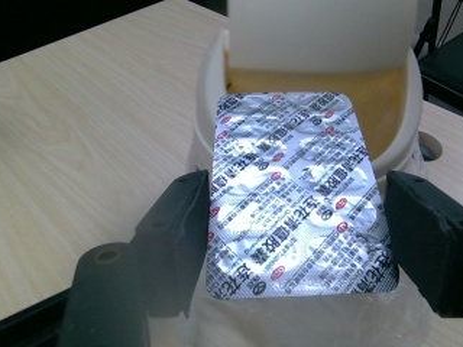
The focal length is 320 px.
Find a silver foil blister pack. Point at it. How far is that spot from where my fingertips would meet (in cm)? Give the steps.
Where the fingertips would meet: pixel (294, 191), depth ≈ 11.2 cm
Silver foil blister pack: pixel (298, 234), depth ≈ 8.3 cm
Forward = object depth − fingertip depth = 8.3 − 11.2 = -2.9 cm
Right of the fingertips ≈ -0.1 cm
Down from the fingertips ≈ 1.0 cm
Distance = √(forward² + right² + down²) = √((-2.9)² + (-0.1)² + 1.0²) = 3.1 cm
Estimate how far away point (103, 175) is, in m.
0.330
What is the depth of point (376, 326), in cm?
18.7
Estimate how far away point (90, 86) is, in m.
0.433
